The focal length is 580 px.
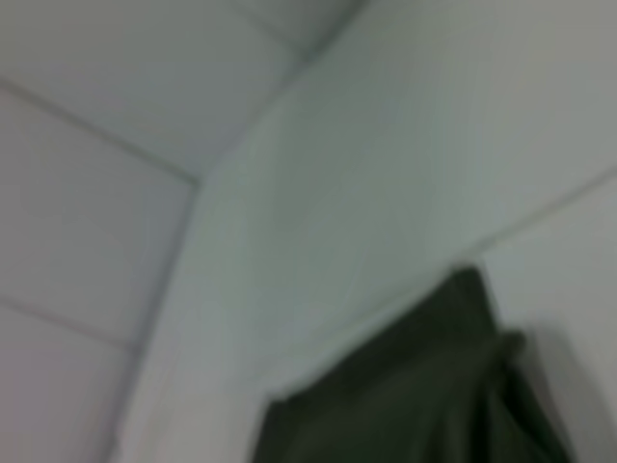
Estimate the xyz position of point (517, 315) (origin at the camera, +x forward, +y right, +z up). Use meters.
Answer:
(0.363, 0.125, -0.051)

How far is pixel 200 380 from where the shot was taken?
76.5cm

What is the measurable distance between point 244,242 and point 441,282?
494mm

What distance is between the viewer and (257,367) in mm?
637

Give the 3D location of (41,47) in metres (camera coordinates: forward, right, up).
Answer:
(0.963, -0.445, 0.303)

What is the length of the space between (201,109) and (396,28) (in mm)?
412

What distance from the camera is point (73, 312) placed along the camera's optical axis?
971 millimetres

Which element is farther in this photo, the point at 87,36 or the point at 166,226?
the point at 166,226

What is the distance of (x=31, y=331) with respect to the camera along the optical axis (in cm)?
92.2

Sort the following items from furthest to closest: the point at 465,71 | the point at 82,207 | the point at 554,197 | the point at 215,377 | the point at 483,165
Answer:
1. the point at 82,207
2. the point at 215,377
3. the point at 465,71
4. the point at 483,165
5. the point at 554,197

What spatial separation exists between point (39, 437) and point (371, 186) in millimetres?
631

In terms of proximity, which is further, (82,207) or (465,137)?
(82,207)

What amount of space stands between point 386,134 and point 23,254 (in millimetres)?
653

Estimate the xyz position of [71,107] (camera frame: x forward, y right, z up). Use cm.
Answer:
(104.8, -43.2, 22.3)

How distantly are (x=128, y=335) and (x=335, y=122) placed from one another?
0.520 metres

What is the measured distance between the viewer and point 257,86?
3.309ft

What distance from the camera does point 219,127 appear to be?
107.8cm

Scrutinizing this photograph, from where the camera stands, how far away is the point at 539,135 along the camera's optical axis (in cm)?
42.9

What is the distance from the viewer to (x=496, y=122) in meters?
0.482

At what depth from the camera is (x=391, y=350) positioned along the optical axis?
450 millimetres

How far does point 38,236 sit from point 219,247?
0.994 feet

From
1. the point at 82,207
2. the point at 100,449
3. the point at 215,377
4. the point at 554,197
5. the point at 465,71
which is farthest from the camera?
the point at 82,207

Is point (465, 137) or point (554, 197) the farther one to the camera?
point (465, 137)
